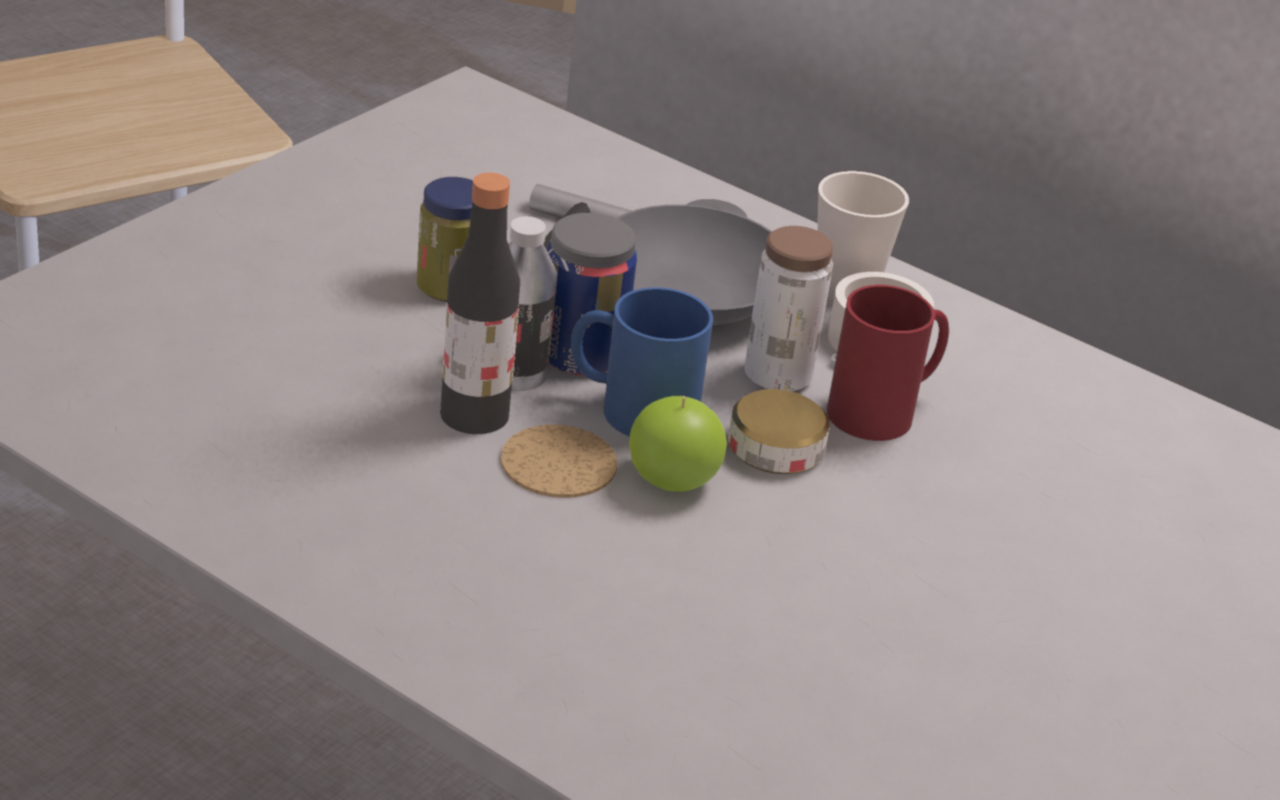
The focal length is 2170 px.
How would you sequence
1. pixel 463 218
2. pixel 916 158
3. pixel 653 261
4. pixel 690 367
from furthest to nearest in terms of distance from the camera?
pixel 916 158 > pixel 653 261 > pixel 463 218 > pixel 690 367

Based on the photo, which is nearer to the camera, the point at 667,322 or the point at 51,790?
the point at 667,322

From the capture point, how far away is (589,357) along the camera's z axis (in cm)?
192.7

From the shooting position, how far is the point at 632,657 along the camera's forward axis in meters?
1.641

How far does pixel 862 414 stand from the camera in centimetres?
189.4

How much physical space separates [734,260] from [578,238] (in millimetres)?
263

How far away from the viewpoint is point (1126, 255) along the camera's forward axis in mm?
2262

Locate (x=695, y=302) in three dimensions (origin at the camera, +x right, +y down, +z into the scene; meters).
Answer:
(0.048, -0.084, 1.873)

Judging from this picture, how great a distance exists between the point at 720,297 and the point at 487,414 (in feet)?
1.067

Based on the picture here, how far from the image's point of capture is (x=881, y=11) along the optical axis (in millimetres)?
2320

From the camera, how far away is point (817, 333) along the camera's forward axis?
6.325ft

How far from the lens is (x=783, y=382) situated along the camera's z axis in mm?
1941

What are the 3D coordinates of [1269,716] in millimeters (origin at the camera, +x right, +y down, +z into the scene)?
(483, 243, 1660)

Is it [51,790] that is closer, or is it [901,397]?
[901,397]

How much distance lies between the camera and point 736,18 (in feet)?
8.007

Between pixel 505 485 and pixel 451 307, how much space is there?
15.4 centimetres

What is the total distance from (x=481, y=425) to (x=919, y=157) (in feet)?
2.424
